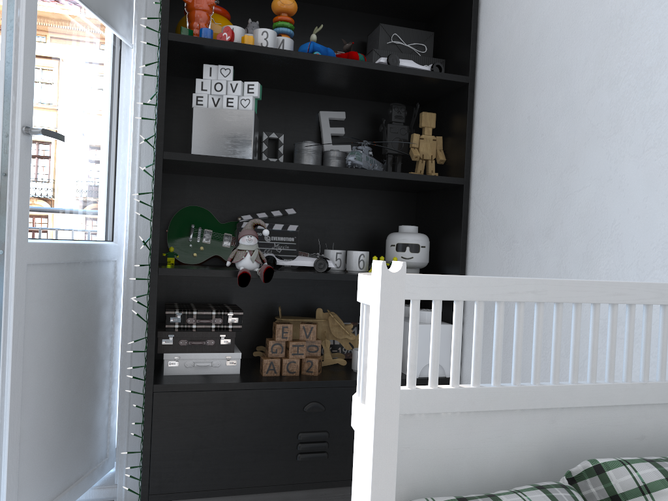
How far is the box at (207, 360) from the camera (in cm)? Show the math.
Endpoints: (163, 361), (240, 360)
True size ≈ 22.8 cm
Size in pixels = √((240 - 163)² + (361 - 360)²) = 77 px
Focal length ≈ 580 px
Depth = focal length × true size / size in pixels = 580 × 22.8 / 77 = 171.7 cm
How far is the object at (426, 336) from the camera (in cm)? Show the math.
Endpoints: (426, 309), (426, 377)
True size ≈ 22.2 cm
Size in pixels = 377 - 309 = 68 px
Depth = focal length × true size / size in pixels = 580 × 22.2 / 68 = 189.4 cm
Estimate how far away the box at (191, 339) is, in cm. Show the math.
Endpoints: (157, 340), (235, 340)
True size ≈ 23.2 cm
Size in pixels = 235 - 157 = 78 px
Depth = focal length × true size / size in pixels = 580 × 23.2 / 78 = 172.5 cm
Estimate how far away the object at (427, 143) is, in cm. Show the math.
Endpoints: (427, 112), (427, 175)
True size ≈ 20.2 cm
Size in pixels = 175 - 112 = 63 px
Depth = focal length × true size / size in pixels = 580 × 20.2 / 63 = 186.0 cm
